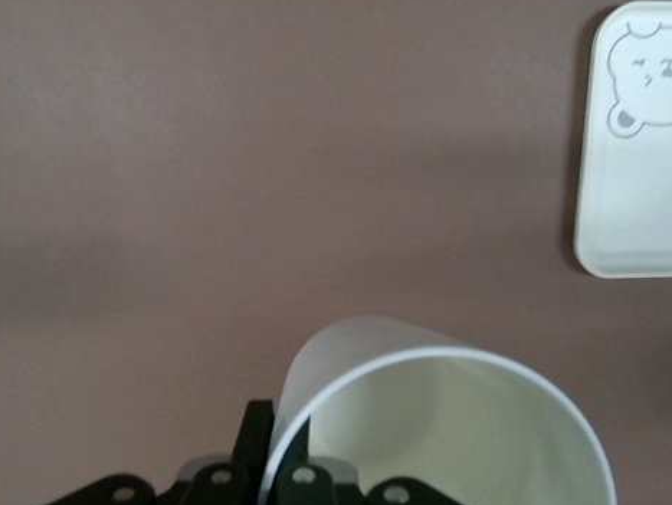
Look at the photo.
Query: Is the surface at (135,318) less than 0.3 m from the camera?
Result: No.
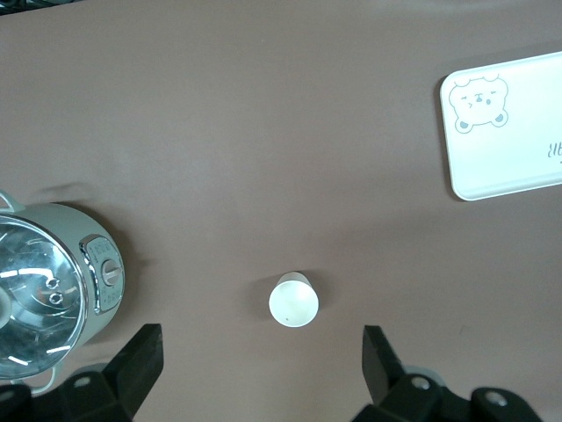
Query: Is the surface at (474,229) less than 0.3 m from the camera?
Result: No.
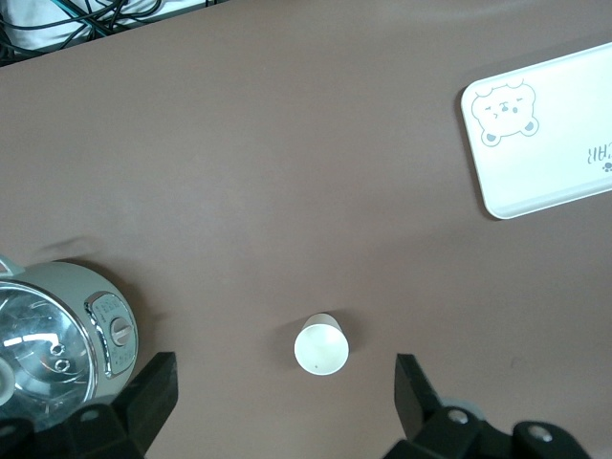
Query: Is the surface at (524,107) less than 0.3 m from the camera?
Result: No.
